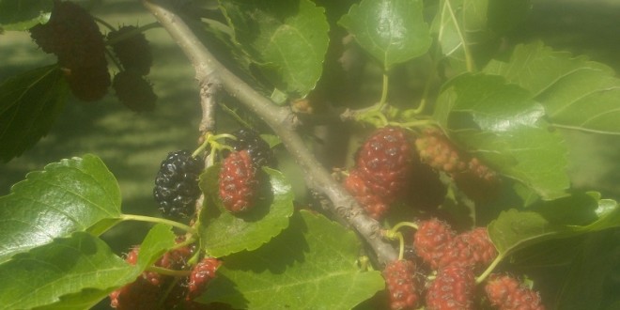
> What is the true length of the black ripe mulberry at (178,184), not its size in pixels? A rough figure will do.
approximately 2 centimeters
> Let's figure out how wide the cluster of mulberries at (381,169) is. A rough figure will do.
approximately 2 centimeters
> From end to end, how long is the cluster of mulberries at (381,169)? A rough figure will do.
approximately 3 centimeters
